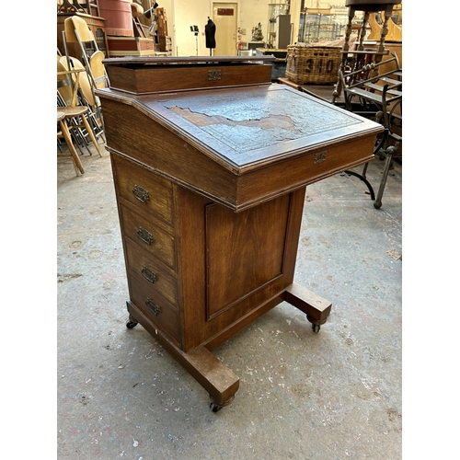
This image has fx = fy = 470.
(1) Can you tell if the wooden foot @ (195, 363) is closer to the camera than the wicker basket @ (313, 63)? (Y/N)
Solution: Y
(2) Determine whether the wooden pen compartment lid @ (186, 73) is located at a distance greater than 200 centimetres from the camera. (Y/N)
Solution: N
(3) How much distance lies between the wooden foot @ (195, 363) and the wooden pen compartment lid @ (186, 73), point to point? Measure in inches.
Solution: 33 inches
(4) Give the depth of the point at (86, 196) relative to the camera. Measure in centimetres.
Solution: 274 centimetres
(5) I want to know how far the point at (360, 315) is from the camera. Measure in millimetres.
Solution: 1797 millimetres
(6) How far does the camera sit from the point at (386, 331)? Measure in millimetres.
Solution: 1718 millimetres
